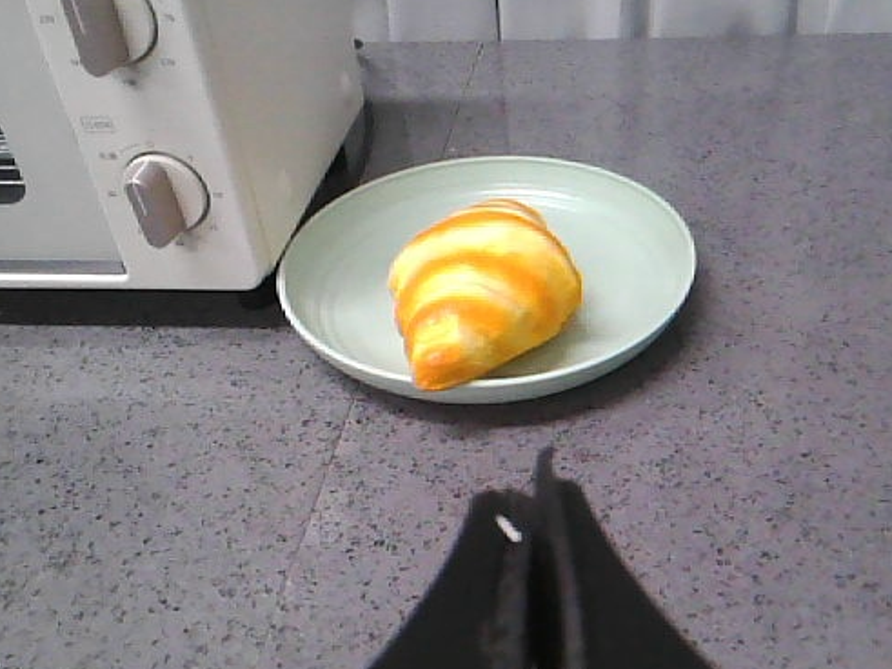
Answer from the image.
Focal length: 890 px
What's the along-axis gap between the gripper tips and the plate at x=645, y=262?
32.1 cm
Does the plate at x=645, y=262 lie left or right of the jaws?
right
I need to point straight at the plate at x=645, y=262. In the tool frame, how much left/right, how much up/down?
6.0 cm right and 6.0 cm down
